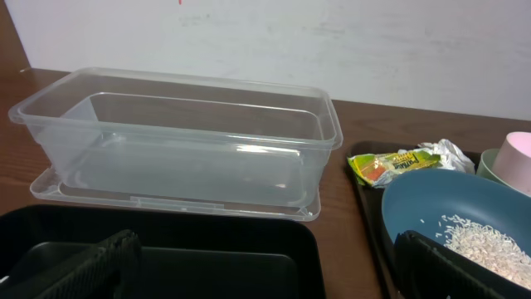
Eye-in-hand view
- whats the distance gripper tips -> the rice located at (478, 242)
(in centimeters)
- 31.0 cm.
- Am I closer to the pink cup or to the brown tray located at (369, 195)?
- The brown tray.
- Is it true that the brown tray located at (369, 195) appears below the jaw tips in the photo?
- No.
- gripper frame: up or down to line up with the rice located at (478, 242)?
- Down.
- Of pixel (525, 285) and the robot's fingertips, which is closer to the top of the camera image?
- The robot's fingertips.
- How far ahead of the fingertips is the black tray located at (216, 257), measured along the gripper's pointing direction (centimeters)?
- 11.5 cm.
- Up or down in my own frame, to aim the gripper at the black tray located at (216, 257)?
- Down.
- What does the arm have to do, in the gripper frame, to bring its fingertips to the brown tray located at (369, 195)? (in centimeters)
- 13.1 cm to the right, then 13.2 cm down, then 21.4 cm forward.
